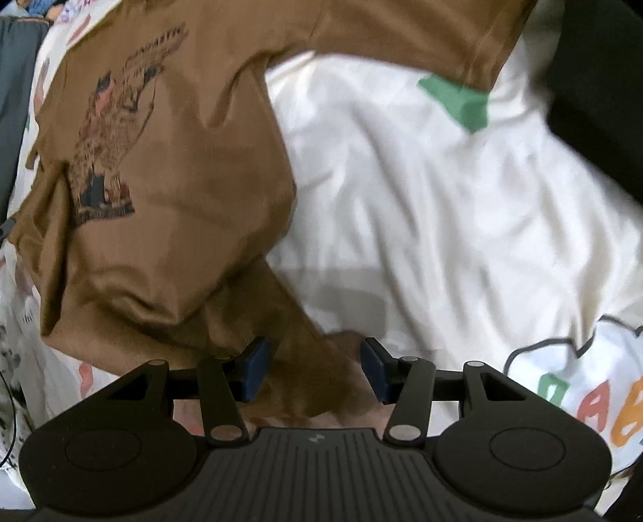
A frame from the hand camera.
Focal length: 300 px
### Could you work out the distance between pixel (416, 410) and the bedsheet at (423, 193)? [inches] Round it. Tell me briefly.
Close to 5 inches.

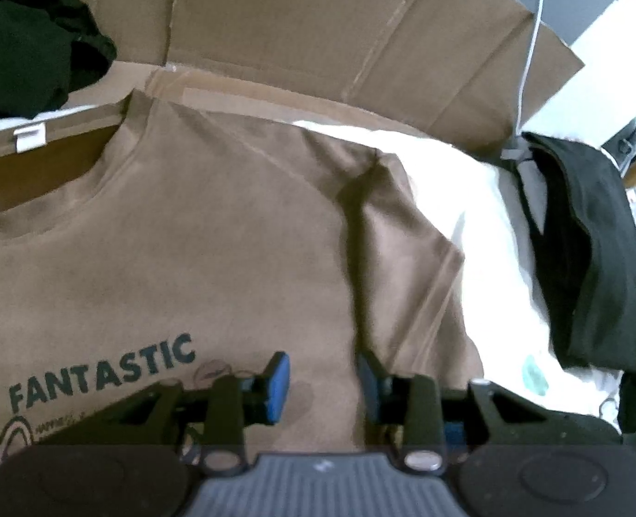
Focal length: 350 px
### Could you work out the distance between the brown cotton T-shirt at (197, 249) and the cardboard sheet at (326, 31)? [inches] Round it. Tell me briefly.
Close to 10 inches.

